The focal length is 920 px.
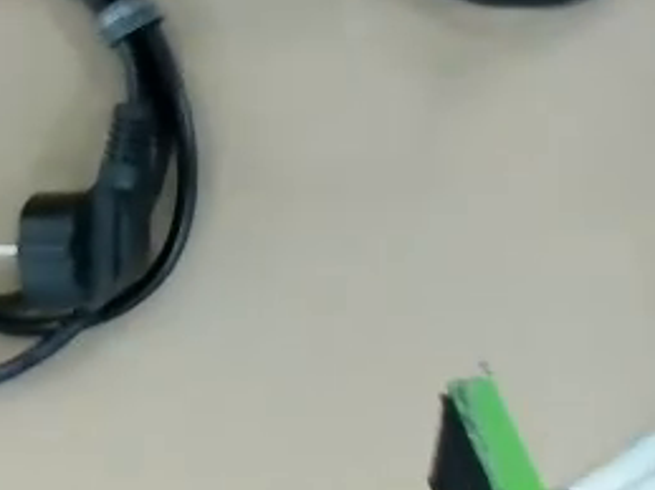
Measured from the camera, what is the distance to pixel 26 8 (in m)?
0.28

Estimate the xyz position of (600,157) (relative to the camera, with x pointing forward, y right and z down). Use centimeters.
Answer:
(33.1, 10.2, -3.1)

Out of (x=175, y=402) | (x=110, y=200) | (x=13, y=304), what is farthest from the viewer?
(x=175, y=402)

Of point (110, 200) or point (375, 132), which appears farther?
point (375, 132)

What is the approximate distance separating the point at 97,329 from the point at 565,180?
0.18 metres

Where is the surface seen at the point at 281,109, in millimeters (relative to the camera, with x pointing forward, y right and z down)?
(305, -15, -45)

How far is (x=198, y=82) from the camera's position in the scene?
0.977ft

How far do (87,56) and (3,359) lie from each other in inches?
4.21

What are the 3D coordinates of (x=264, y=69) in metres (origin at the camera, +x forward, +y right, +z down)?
(0.301, -0.021, -0.058)

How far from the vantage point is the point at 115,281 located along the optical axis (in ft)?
0.91

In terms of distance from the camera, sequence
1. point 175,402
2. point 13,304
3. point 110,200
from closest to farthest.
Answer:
point 110,200, point 13,304, point 175,402

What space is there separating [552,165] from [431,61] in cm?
6.0

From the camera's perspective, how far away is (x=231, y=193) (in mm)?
307

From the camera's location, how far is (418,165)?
12.52 inches

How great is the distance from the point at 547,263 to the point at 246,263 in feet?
0.37

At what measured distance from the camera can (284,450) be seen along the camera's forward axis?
1.079 feet

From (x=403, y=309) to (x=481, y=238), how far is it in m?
0.04

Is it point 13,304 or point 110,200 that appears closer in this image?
point 110,200

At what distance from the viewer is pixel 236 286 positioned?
313 mm

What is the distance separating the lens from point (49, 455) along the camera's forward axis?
1.025 ft

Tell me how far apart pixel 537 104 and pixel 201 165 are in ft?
0.40

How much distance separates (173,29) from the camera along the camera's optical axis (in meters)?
0.29
